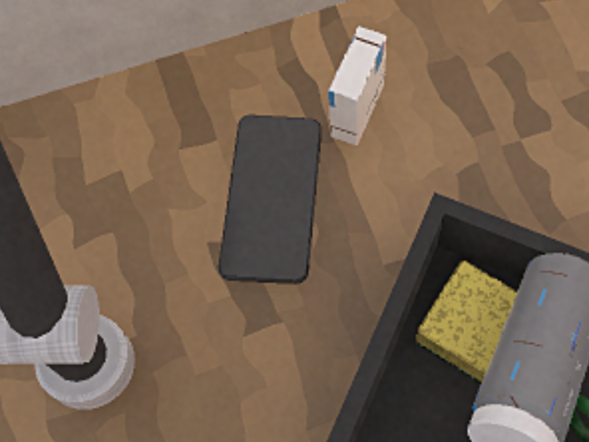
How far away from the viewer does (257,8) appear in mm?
1178

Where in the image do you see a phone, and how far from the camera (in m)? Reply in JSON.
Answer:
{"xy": [271, 200], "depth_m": 0.799}

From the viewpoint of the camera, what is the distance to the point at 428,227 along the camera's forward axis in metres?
0.71

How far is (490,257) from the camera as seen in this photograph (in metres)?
0.75

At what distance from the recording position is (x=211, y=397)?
748mm

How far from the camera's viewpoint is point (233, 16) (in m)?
1.18

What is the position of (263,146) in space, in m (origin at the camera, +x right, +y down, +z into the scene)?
(-0.027, -0.066, 0.819)

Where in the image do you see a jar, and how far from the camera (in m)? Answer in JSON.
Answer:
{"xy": [540, 363], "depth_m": 0.620}

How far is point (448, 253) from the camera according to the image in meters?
0.78

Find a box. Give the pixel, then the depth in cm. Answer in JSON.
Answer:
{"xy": [357, 86], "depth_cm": 75.0}

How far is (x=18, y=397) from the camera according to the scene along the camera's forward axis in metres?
0.76

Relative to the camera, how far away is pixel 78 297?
634 mm

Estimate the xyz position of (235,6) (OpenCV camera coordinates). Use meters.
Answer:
(-0.074, -0.271, 1.160)
